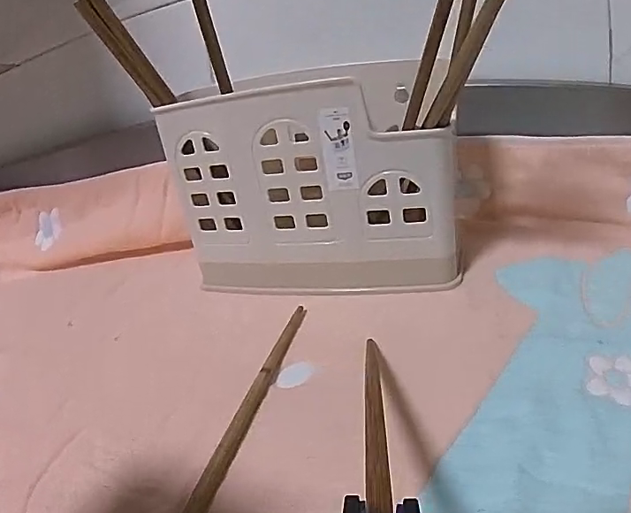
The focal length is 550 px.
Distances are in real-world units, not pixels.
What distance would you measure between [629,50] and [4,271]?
0.642m

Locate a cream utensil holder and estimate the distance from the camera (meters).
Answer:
(318,193), 0.338 meters

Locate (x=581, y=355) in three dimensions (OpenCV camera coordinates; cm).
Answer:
(14.2, 4.8, 26.3)

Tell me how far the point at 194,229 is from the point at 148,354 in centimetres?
9.6

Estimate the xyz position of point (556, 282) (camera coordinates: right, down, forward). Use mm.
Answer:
(157, 13, 334)

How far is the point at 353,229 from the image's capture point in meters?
0.342

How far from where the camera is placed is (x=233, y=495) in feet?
0.720

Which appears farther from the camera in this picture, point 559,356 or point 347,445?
point 559,356

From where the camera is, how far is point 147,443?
261 mm

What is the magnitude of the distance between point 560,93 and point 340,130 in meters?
0.185

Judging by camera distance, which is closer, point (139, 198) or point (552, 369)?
point (552, 369)

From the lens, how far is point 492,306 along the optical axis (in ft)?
1.049

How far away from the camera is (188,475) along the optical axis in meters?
0.235

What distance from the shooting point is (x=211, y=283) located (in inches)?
15.91

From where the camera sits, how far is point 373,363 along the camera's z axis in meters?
0.279

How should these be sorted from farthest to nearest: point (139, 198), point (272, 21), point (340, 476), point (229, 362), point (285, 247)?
point (139, 198), point (272, 21), point (285, 247), point (229, 362), point (340, 476)

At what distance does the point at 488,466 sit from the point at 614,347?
0.115 meters

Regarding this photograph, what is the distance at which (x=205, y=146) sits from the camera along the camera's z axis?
34.6cm
